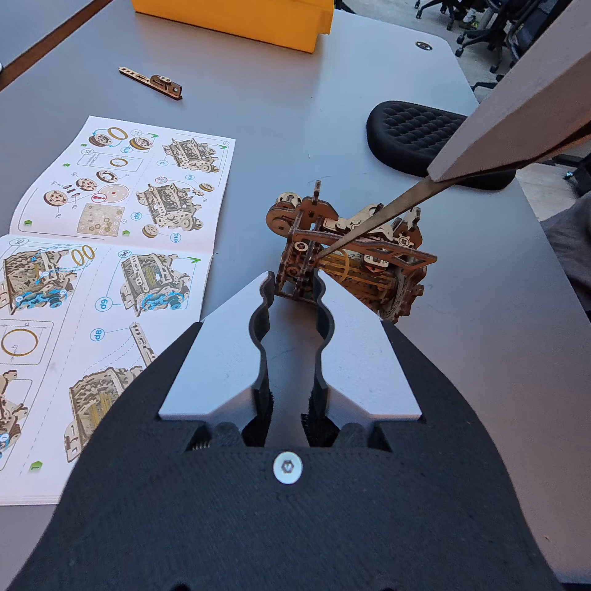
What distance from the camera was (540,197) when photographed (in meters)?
1.653

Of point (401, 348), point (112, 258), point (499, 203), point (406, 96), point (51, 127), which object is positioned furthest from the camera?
point (406, 96)

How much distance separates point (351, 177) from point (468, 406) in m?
0.258

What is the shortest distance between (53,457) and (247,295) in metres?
0.133

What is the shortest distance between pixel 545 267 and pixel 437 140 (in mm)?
184

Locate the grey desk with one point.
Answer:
[319, 105]

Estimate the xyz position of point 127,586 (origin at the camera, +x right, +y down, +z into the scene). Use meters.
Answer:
(-0.025, 0.044, 0.037)

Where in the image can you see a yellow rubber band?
(347, 261)

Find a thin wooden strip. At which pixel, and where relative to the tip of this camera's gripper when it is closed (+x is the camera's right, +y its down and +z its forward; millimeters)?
(377, 217), offset (36, -19, -45)

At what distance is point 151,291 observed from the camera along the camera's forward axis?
17.0 centimetres

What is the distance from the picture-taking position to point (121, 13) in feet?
1.156

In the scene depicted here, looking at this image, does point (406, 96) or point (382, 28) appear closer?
point (406, 96)

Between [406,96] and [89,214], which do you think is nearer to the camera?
[89,214]

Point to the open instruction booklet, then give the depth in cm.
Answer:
[105,243], 18.6 cm

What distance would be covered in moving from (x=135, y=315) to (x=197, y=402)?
0.125 meters

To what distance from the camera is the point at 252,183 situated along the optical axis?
0.790 ft

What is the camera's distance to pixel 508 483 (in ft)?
0.167

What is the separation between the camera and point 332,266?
0.152 m

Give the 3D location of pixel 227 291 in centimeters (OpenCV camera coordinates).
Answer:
(-5.1, -0.3, 18.5)

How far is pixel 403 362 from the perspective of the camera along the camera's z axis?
0.255 ft

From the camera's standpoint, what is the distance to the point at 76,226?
0.185 m

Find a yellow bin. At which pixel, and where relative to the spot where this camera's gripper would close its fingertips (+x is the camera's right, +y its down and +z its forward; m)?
(230, 19), offset (-0.094, -0.385, 0.206)
